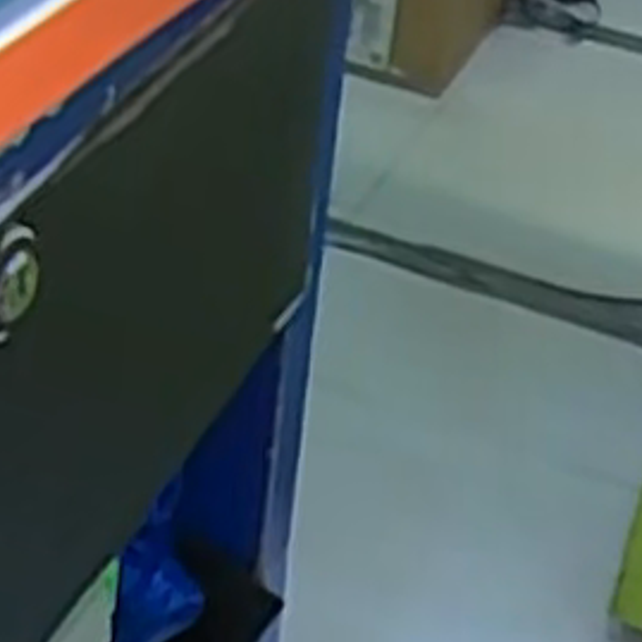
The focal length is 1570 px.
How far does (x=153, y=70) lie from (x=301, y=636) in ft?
2.868

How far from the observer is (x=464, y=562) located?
1.375 m

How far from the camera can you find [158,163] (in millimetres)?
554

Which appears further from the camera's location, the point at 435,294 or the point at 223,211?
the point at 435,294

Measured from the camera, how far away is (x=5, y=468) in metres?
0.517

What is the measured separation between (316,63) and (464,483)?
0.886 meters

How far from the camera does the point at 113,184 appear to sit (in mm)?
529

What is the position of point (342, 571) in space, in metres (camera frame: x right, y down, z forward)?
(0.018, 0.214, 1.358)

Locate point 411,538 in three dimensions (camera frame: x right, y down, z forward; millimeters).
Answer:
(78, 189, 1394)

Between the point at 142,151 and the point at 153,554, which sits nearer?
the point at 142,151

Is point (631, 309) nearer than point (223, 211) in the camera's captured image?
No

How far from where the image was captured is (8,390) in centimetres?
51.0

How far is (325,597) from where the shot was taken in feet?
4.331

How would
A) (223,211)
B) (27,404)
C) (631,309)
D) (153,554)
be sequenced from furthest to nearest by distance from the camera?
(631,309), (153,554), (223,211), (27,404)

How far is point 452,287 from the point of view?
1.700 metres

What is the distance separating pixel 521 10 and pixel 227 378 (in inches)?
65.51

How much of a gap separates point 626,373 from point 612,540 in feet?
0.854

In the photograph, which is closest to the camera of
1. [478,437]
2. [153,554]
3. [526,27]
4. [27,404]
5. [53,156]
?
[53,156]

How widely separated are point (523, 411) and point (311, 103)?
95.7 cm

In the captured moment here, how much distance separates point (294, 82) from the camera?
603mm

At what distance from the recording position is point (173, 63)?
487 millimetres

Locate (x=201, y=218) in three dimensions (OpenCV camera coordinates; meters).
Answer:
(-0.045, -0.039, 0.597)

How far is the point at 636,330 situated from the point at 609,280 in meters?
0.068
